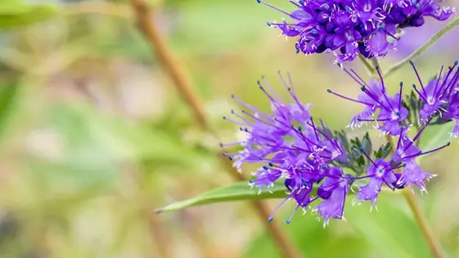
Lengthwise, the caryopteris flower head @ (320, 157) comes in at around 1.5 inches.
As the crow flies, the caryopteris flower head @ (320, 157) to the purple flower cluster @ (454, 89) is 1.0 inches.
